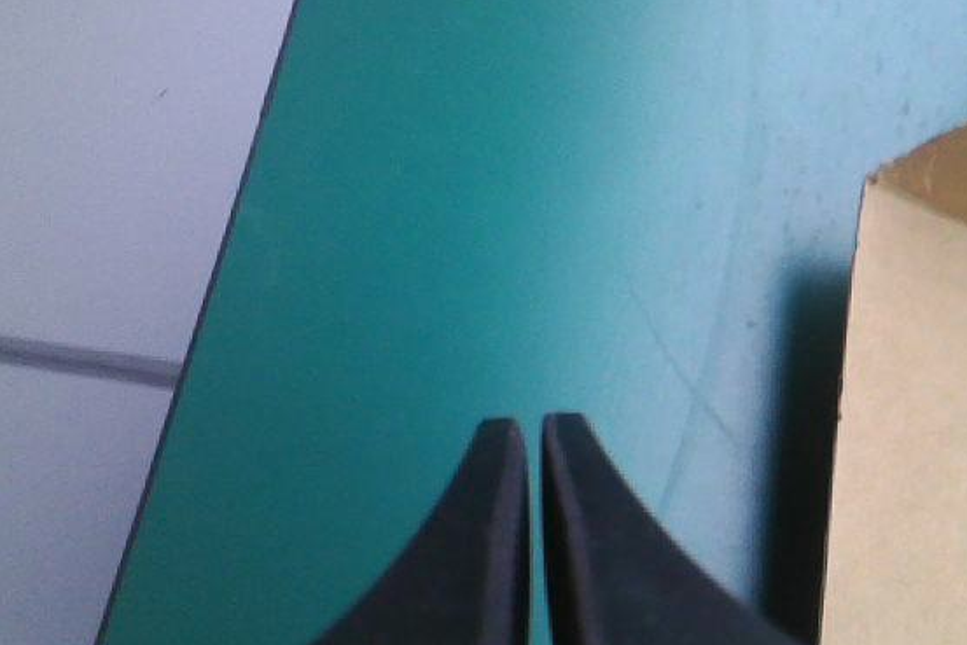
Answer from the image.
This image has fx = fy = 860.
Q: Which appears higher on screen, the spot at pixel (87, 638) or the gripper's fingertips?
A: The gripper's fingertips are higher in the image.
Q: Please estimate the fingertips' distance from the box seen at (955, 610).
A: Something like 248 mm.
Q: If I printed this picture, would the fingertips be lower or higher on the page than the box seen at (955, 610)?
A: The fingertips are higher in the picture.
